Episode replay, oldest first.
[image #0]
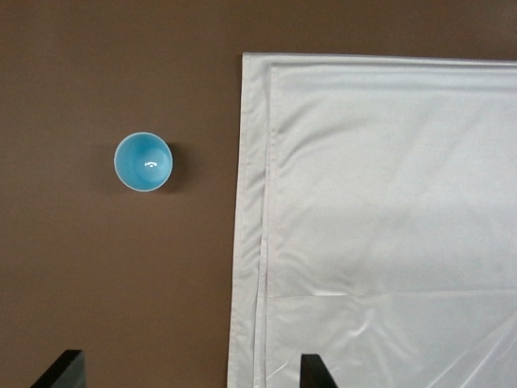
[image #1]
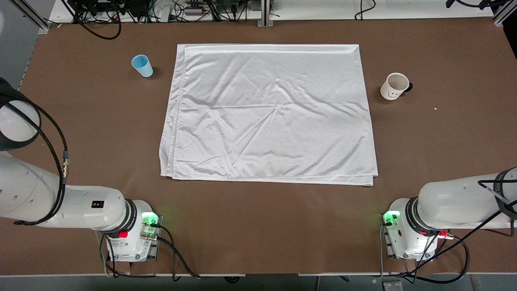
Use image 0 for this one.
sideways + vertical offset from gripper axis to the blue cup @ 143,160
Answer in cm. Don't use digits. Left by ten centimetres, up by thirteen centimetres
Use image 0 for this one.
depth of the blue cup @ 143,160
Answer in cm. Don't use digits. Fifty-five centimetres
